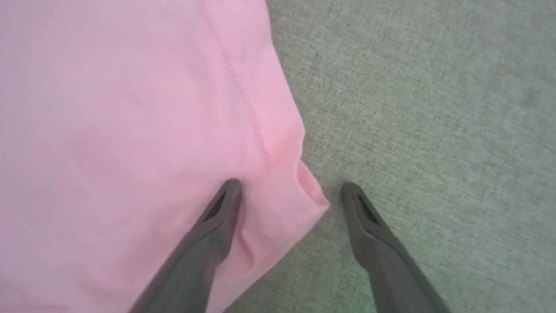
**Question:** Range to the spot at (x=371, y=58)?
**Answer:** 10.0 cm

**Question:** Between the spot at (x=423, y=172) and the spot at (x=299, y=161), what's the distance?
**Answer:** 4.6 cm

**Question:** Let me know the depth of the spot at (x=406, y=144).
**Answer:** 9.5 cm

**Question:** Check whether the distance from the camera to the spot at (x=362, y=167) exceeds 20 cm.
**Answer:** No

**Question:** What is the Euclidean distance between the spot at (x=534, y=135) and the spot at (x=362, y=167)?
**Answer:** 6.9 cm

